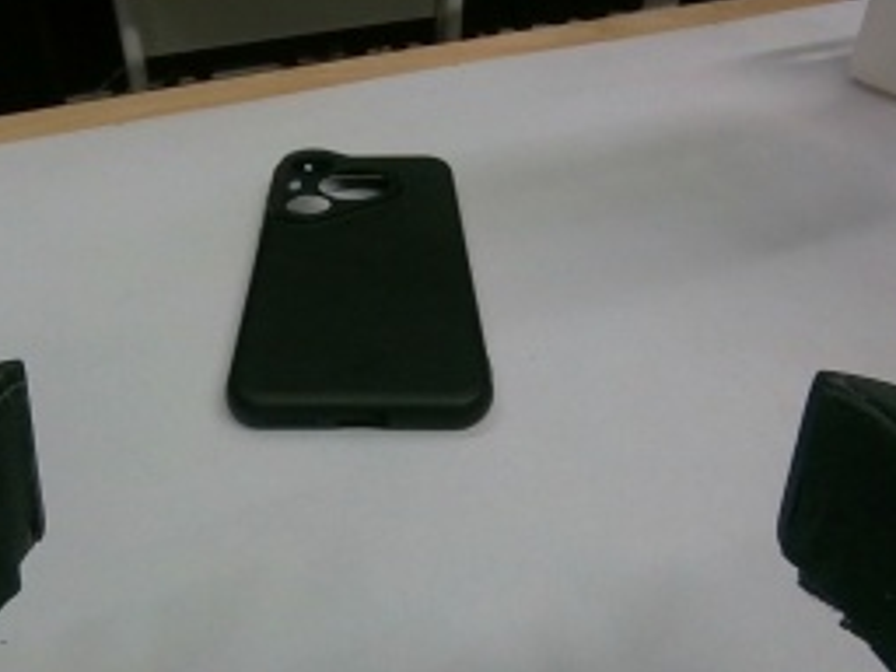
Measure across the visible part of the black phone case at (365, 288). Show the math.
Actual size ≈ 7.4 cm
Edge pixels: (250, 288), (470, 288)
Size in pixels = 470 - 250 = 220 px
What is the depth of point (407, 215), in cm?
29.4
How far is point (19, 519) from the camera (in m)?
0.09
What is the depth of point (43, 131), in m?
0.44
